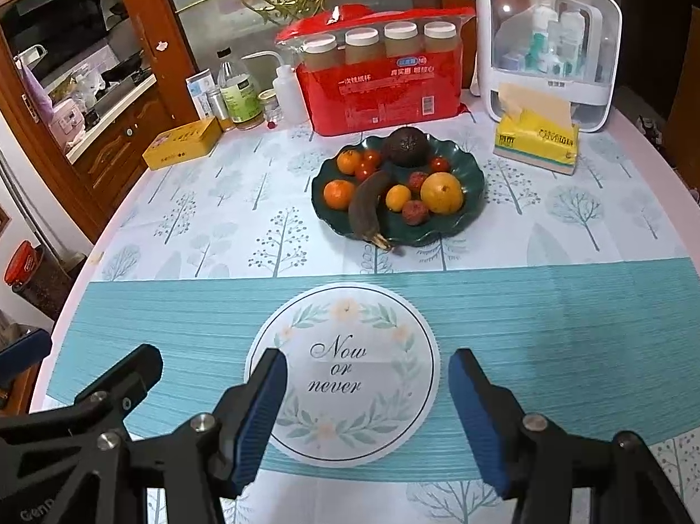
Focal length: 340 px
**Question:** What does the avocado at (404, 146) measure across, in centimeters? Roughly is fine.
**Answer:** 7

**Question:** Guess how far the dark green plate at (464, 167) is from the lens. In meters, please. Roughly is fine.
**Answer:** 0.47

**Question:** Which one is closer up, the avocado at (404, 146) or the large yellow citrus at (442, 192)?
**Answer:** large yellow citrus

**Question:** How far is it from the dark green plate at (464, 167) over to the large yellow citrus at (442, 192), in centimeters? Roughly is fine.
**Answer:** 10

